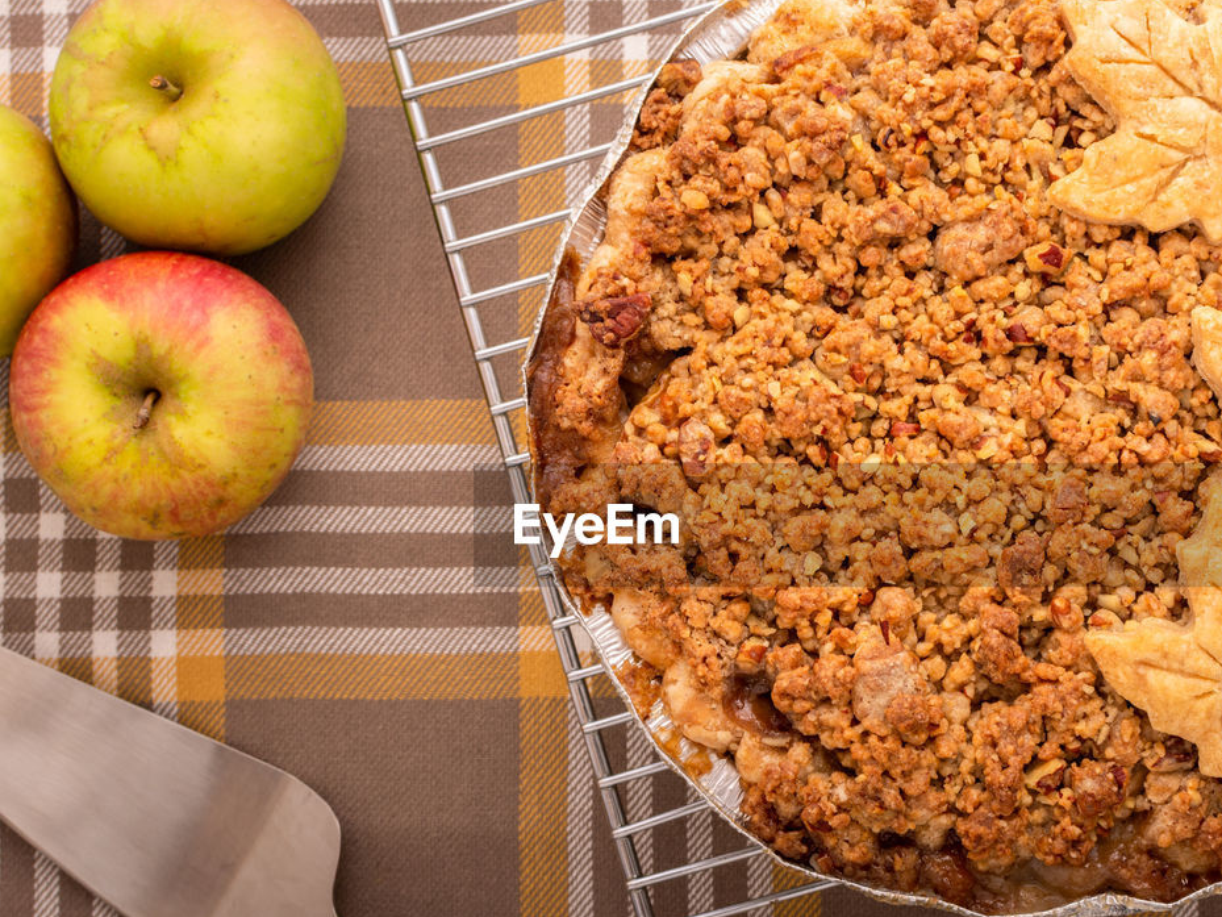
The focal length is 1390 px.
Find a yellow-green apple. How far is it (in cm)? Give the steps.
Pixel: (159, 394)
Edges: (11, 387), (311, 403)
Size in pixels = √((311 − 11)² + (403 − 387)²) = 300 px
True size ≈ 7.5 cm
Distance = focal length × true size ÷ size in pixels = 1390 × 7.5 ÷ 300 = 34.8 cm
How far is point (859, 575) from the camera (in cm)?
29.5
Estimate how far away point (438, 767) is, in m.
0.389
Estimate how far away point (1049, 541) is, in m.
0.293
